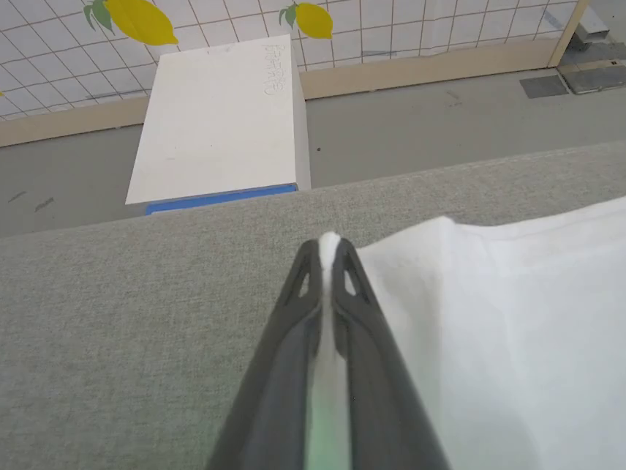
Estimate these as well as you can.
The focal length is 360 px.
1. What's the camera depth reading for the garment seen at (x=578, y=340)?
121 mm
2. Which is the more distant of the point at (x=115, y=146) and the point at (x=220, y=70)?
the point at (x=115, y=146)
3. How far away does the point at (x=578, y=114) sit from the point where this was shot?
576 mm
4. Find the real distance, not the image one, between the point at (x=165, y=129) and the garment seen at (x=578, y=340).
504 mm
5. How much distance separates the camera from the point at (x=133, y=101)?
643 mm
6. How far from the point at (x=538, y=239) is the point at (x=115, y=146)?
754 mm
